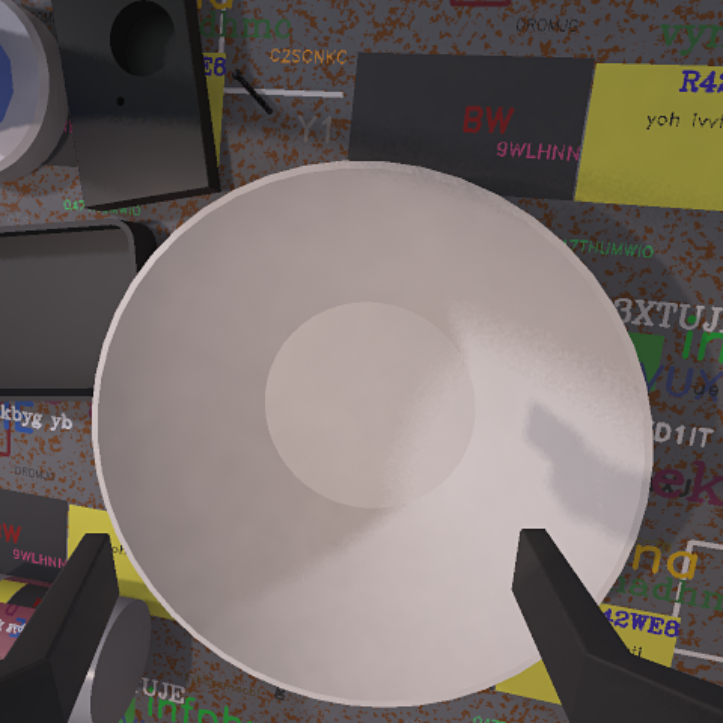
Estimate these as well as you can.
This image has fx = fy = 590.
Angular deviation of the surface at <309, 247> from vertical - 35 deg
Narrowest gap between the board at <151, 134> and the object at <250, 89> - 1.4 centimetres
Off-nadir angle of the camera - 10 deg
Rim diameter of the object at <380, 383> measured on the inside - 19.9 centimetres
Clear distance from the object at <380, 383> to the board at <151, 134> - 5.2 centimetres
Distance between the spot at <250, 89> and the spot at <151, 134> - 5.1 centimetres
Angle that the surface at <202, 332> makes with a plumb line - 35 deg
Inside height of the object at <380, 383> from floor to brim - 7.3 centimetres
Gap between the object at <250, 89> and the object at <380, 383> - 7.5 centimetres
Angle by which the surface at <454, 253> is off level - 55 deg
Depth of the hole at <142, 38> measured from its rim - 1.4 centimetres
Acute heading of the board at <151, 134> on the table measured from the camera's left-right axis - 84 deg
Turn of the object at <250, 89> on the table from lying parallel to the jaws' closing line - 48 deg
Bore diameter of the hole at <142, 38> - 3.3 centimetres
